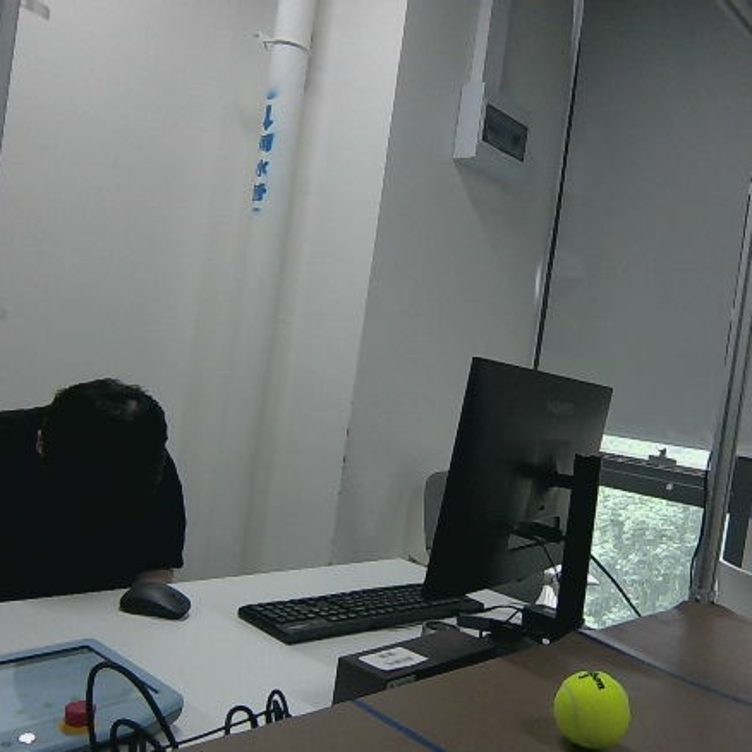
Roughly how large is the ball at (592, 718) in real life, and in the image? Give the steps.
True size ~ 6.6 cm
Endpoints: (592, 672), (592, 749)
Size in the image = 749 - 672 = 77 px
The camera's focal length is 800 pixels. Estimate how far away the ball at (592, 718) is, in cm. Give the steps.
Distance from the camera = focal length * true size / size in the image = 800 * 6.6 / 77 = 68.6 cm
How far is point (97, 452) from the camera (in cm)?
129.6
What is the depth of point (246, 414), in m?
2.59
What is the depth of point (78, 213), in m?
2.31
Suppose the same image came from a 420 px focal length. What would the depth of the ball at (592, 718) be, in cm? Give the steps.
Distance from the camera = focal length * true size / size in the image = 420 * 6.6 / 77 = 36.0 cm
